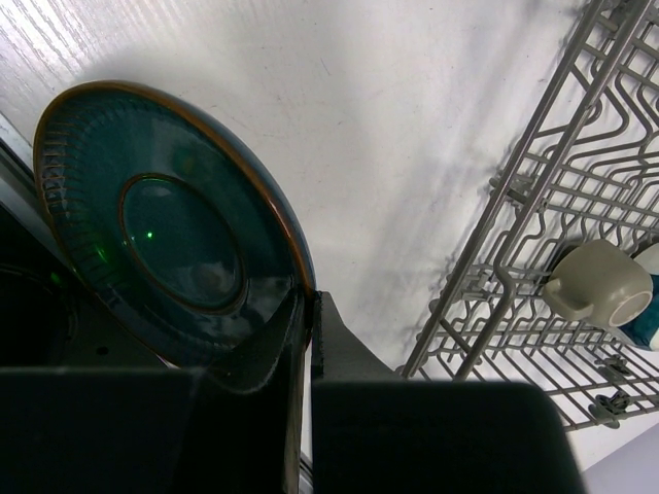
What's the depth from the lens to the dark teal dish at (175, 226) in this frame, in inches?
6.5 in
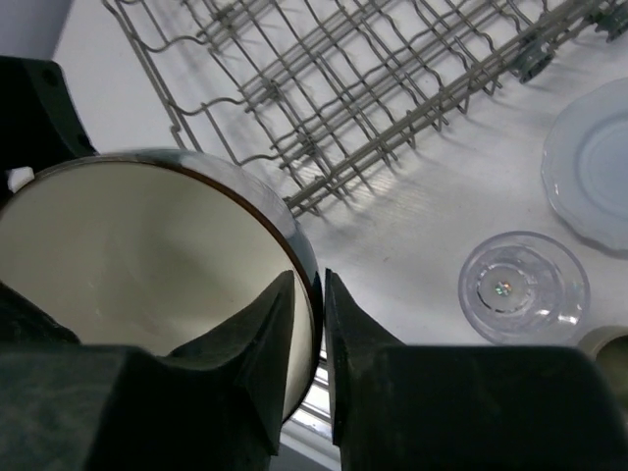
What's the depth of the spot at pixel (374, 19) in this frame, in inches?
16.4 in
